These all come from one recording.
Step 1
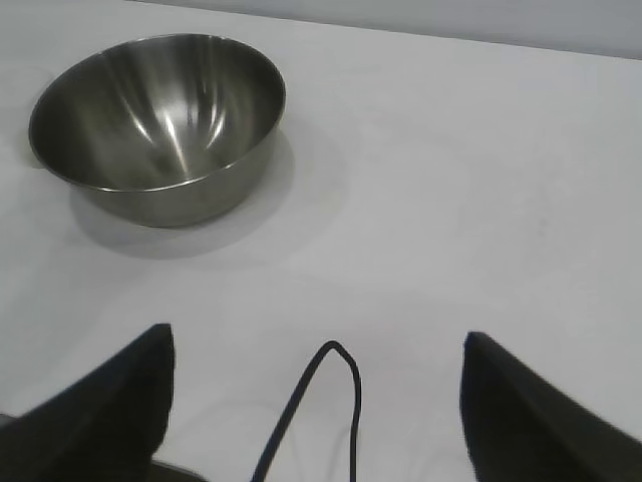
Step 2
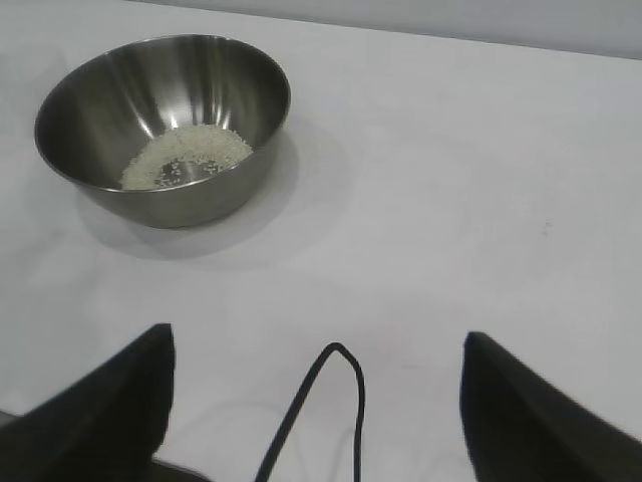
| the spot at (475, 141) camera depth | 54.4 centimetres |
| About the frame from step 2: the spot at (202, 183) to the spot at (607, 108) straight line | 46.1 centimetres |
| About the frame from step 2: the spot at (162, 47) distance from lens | 50.6 centimetres |
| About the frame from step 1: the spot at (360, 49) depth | 66.5 centimetres |
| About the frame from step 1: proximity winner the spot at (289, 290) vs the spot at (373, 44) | the spot at (289, 290) |
